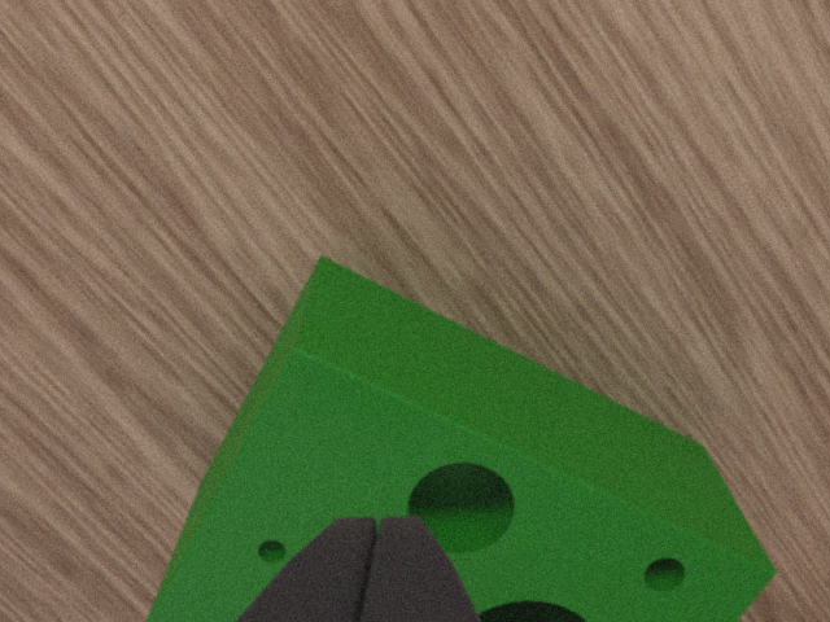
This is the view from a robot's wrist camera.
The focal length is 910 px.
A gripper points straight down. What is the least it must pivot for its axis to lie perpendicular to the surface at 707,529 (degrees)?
About 90°
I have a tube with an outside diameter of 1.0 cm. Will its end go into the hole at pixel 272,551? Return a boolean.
False
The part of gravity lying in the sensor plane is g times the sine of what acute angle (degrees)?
About 22°
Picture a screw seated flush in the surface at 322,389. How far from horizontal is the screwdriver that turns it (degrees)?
About 90°
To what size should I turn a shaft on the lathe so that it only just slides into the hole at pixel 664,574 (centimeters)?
About 0.9 cm
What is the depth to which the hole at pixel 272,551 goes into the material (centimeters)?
About 0.4 cm
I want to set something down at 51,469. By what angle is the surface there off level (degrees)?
About 0°
